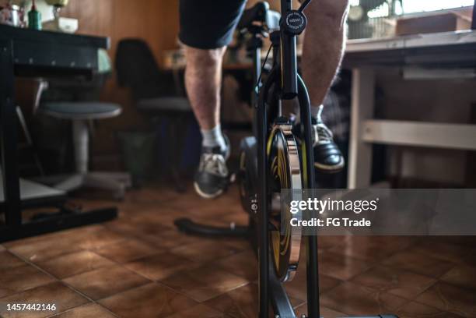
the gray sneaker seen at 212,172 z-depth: 2.56m
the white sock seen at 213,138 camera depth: 2.58m
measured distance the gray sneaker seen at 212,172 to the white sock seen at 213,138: 0.13m
